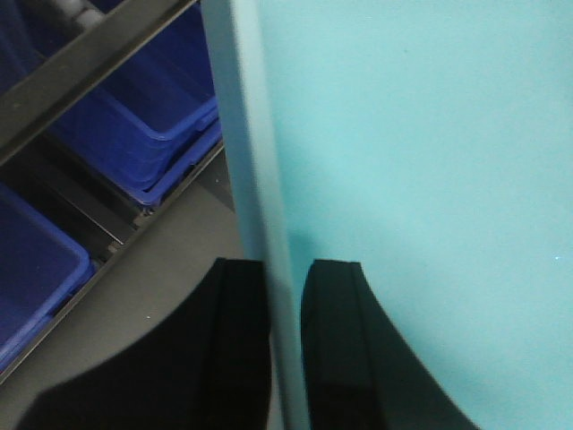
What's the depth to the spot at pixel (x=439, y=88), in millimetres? Around 182 mm.
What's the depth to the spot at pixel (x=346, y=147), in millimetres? Around 168 mm.
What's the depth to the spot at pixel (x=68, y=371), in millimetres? Around 982 mm.
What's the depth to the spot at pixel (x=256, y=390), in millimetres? Around 74 mm.
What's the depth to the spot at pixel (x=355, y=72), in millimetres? Around 170 mm.
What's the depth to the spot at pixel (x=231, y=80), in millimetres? Around 119 mm.
